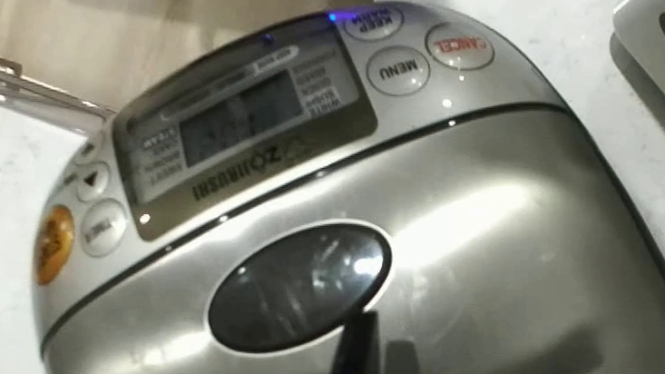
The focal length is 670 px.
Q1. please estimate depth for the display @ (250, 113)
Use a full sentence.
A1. From the viewpoint of this photo, the display @ (250, 113) is 8.6 inches away.

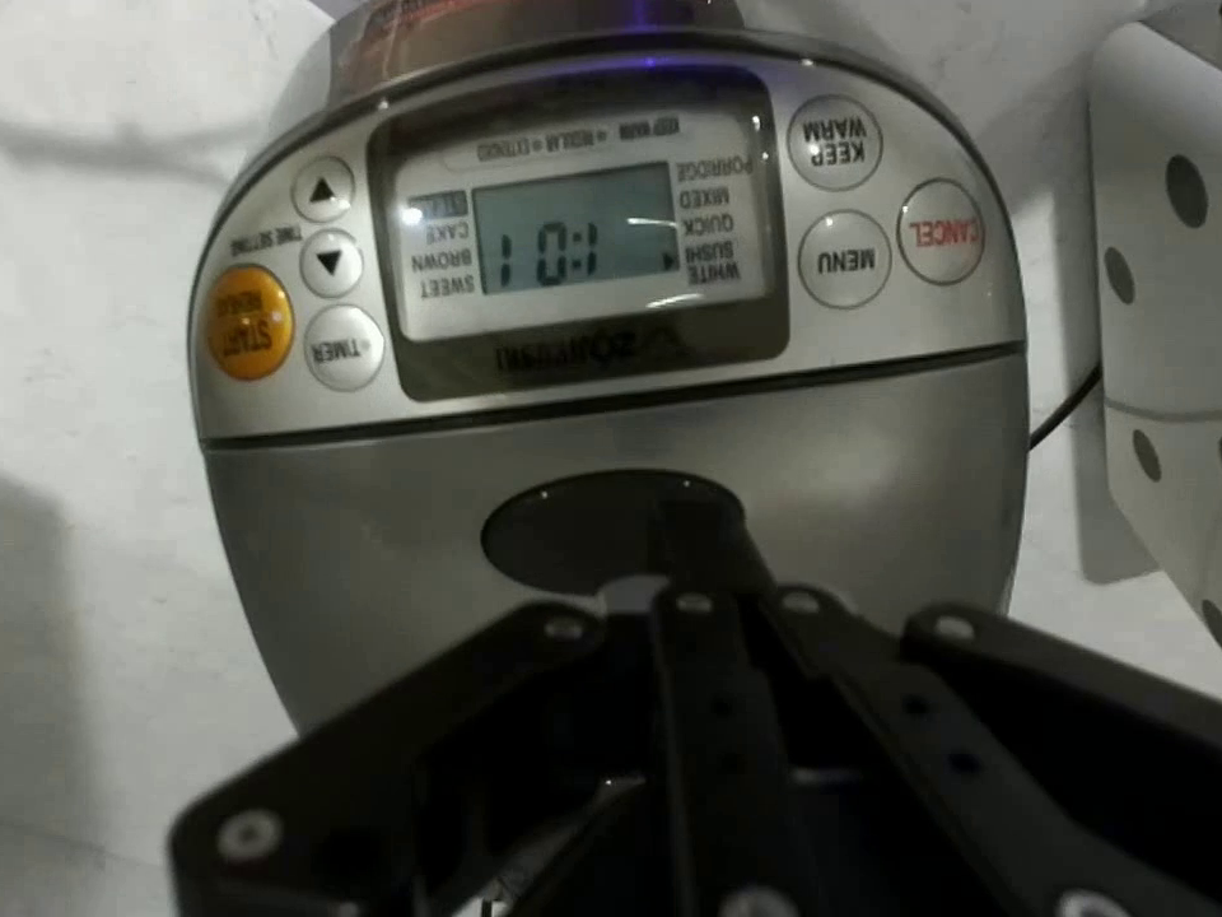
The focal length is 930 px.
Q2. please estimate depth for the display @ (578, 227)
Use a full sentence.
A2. From the viewpoint of this photo, the display @ (578, 227) is 8.4 inches away.

